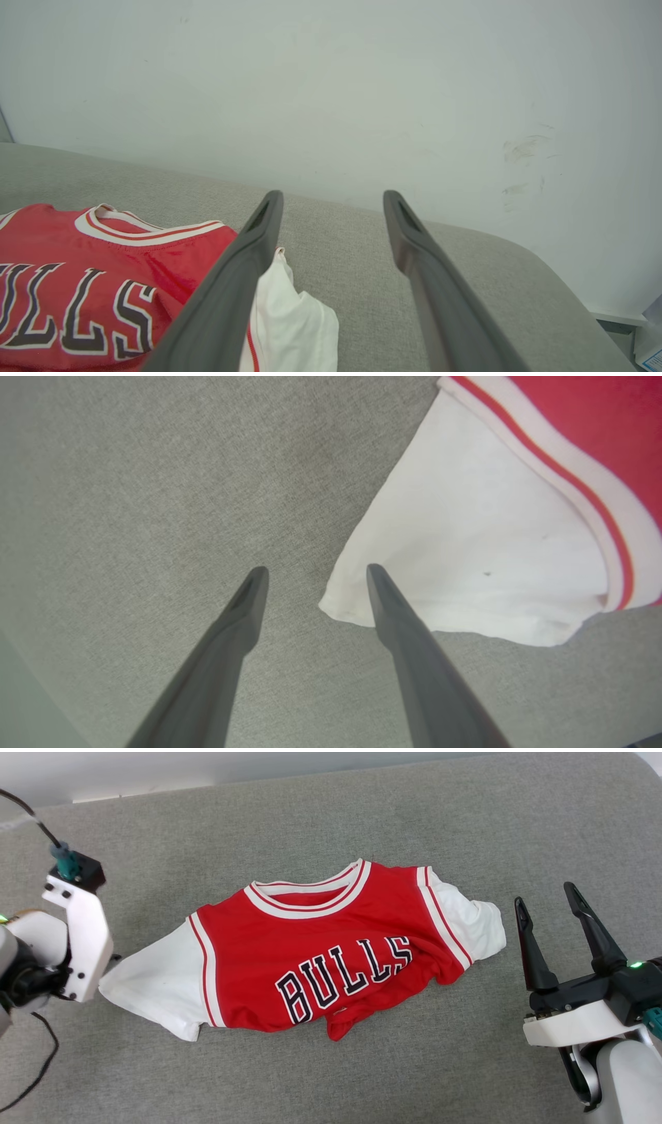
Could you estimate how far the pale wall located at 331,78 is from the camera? Approximately 511 millimeters.
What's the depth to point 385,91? Somewhere near 506 millimeters.
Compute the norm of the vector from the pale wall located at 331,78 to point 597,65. That's roughly 495 millimeters.
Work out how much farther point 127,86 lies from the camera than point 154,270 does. Looks like 368 millimeters.
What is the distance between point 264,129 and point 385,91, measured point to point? Around 279 millimeters, point to point.
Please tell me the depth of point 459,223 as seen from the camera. 603 millimeters or so.
